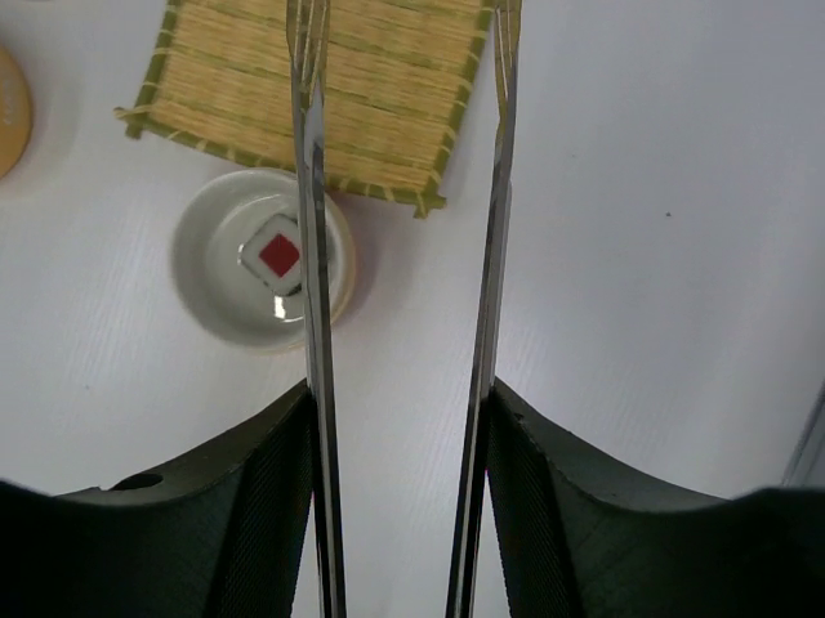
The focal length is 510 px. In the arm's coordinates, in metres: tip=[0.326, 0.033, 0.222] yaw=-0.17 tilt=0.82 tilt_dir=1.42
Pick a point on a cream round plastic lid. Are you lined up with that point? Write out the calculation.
Cream round plastic lid: at (21, 112)
Going straight down, the gripper lands at: (410, 327)
Error right in the image: about -0.264 m
Error up in the image: about 0.144 m
Image right, in the arm's axes = (cos(yaw), sin(yaw)) = (cos(-0.17), sin(-0.17)) = (0.986, -0.169)
Image up, in the arm's axes = (-sin(yaw), cos(yaw)) = (0.169, 0.986)
Move = error right * image right + error up * image up = -0.264 * (0.986, -0.169) + 0.144 * (0.169, 0.986) = (-0.236, 0.187) m
Goal = tip + move = (0.326, 0.033) + (-0.236, 0.187) = (0.090, 0.220) m
Distance to move = sqrt((-0.236)^2 + 0.187^2) = 0.301 m
Lined up (within 0.02 m)? 0.301 >= 0.02, so no
